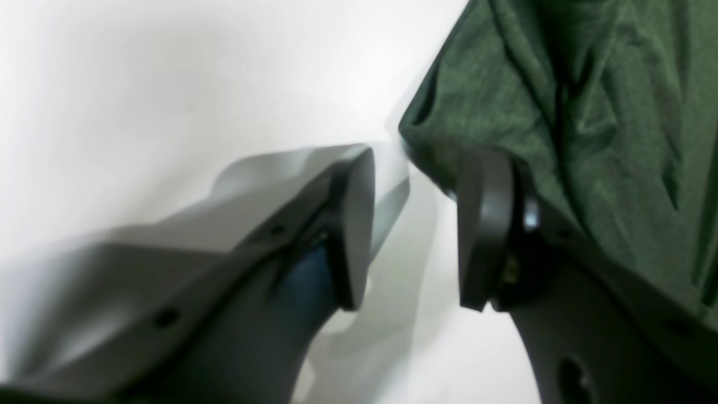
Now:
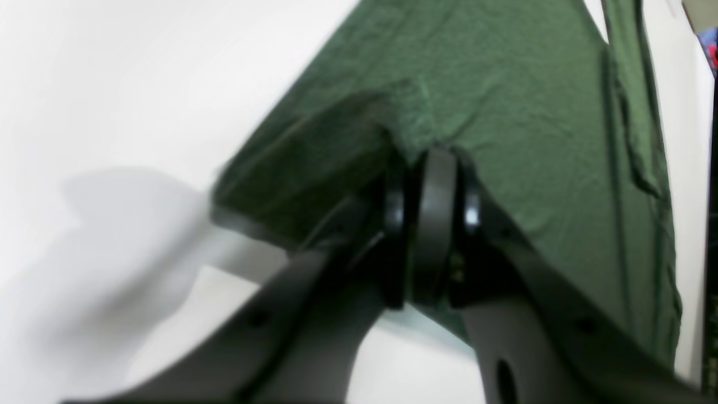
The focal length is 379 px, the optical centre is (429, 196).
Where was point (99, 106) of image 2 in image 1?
out of view
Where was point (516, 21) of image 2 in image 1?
out of view
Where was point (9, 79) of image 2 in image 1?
out of view
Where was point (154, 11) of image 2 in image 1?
out of view
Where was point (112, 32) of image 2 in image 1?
out of view
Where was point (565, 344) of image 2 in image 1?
on the gripper
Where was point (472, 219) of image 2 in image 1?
on the gripper
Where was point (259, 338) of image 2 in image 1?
on the gripper
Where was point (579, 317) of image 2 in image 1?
on the gripper
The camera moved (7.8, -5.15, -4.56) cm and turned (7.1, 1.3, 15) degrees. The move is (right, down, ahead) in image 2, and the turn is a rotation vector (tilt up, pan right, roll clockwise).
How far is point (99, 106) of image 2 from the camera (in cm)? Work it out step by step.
In image 1: out of view, so can't triangulate
Depth by eye ≈ 14.1 cm
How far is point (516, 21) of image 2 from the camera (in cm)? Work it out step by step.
In image 1: out of view, so can't triangulate
Depth by eye ≈ 32.9 cm
